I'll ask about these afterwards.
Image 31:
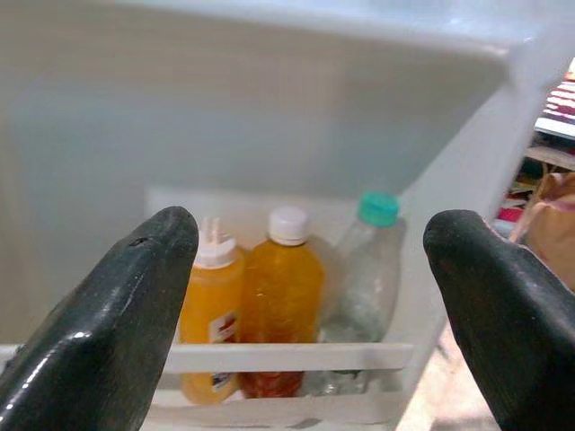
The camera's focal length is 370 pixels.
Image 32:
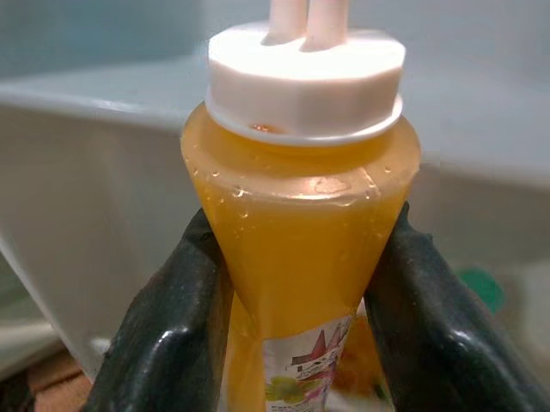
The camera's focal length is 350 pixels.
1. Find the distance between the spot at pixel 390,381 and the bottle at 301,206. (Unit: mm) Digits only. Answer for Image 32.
50
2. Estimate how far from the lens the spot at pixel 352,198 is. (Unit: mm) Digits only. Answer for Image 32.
56
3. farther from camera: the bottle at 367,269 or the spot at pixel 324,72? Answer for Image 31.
bottle at 367,269
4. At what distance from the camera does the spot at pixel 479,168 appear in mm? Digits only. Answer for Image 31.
211
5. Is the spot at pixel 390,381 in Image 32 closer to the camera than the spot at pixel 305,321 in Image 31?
yes
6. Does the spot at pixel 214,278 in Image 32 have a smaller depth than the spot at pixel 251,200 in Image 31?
yes
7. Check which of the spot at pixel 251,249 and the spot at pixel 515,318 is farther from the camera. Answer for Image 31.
spot at pixel 251,249
